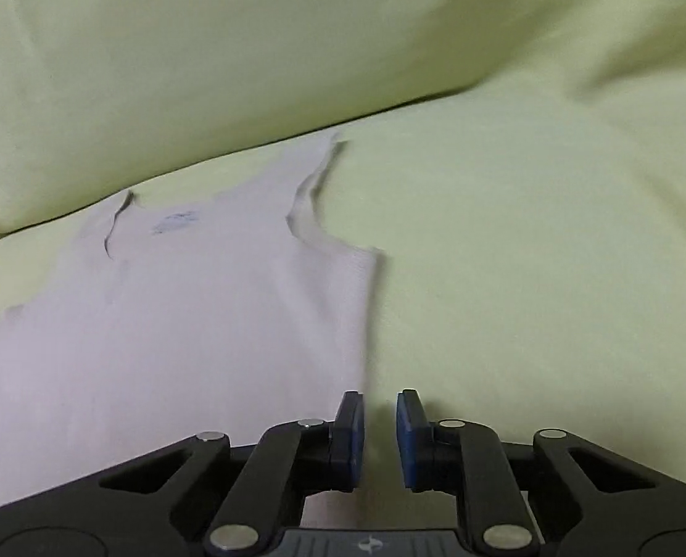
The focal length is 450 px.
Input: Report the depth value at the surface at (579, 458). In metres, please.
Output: 0.078
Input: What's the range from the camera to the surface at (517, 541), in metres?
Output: 0.053
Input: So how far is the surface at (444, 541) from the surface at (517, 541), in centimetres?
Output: 1.0
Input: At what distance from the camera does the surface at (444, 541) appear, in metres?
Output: 0.055
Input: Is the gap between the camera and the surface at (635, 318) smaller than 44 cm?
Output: yep
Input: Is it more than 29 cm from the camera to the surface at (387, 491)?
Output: nope
